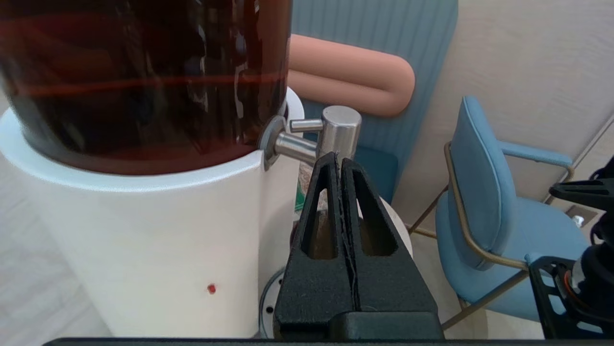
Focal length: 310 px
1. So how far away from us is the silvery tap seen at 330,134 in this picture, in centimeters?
~20.5 cm
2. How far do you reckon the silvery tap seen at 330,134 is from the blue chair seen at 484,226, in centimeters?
~65.0 cm
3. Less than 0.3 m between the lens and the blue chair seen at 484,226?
No
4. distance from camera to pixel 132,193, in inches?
~7.1 in
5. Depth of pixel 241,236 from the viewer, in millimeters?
~249 mm
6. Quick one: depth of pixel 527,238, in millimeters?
~1005 mm
